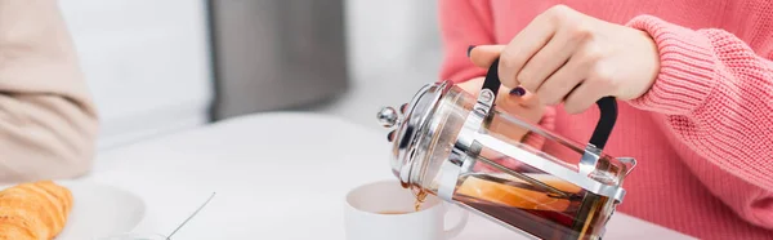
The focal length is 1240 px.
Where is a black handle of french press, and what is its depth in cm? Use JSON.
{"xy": [601, 103], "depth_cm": 108.2}
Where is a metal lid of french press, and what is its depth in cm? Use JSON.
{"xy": [410, 127], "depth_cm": 106.4}
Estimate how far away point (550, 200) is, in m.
1.082
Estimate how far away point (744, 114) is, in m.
1.144
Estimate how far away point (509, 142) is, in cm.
108.5
